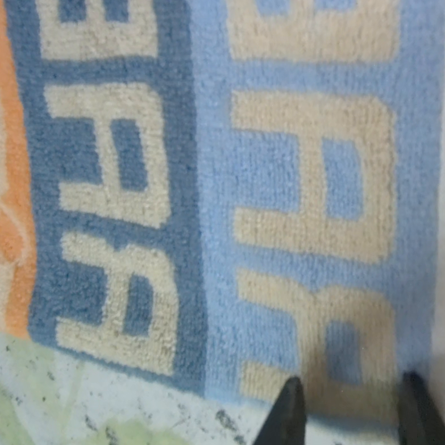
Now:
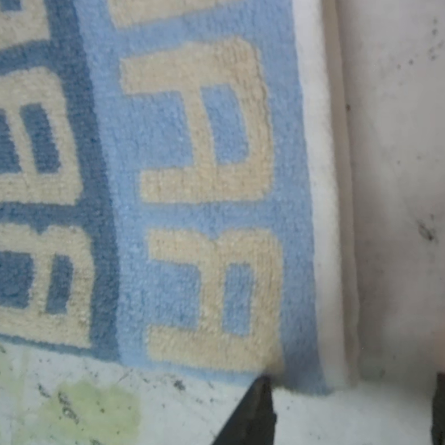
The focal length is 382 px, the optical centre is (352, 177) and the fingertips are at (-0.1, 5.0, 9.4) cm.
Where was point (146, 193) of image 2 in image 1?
[241, 233]
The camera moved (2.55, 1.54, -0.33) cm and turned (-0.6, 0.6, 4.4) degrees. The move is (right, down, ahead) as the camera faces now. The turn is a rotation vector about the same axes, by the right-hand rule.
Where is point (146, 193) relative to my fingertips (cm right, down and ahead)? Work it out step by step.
Same point in image 1: (241, 233)
Lens distortion: small
Without the rotation = (241, 233) rotated by (0.6, -0.6, -4.4) degrees = (241, 238)
Shift in x = 241 - 146 = 95 px
Pixels from centre = 241 - 352 = -111 px
Depth = (focal length · move right - pixels from centre · move ahead) / shift = (382 · 2.55 - (-111) · (-0.33)) / 95 = (974.1 - 36.63) / 95 = 937.47 / 95 = 9.9 cm
Right of the camera = (x - centre x) · depth / focal length = (146 - 352) · 9.9 / 382 = -5.3 cm
Down from the camera = (y - centre y) · depth / focal length = (193 - 177) · 9.9 / 382 = 0.4 cm
From the fingertips = (right, down, depth) - fingertips = (-5.3, 0.4, 9.9) - (-0.1, 5.0, 9.4) = (-5.2, -4.6, 0.5) cm
Between the fingers? no
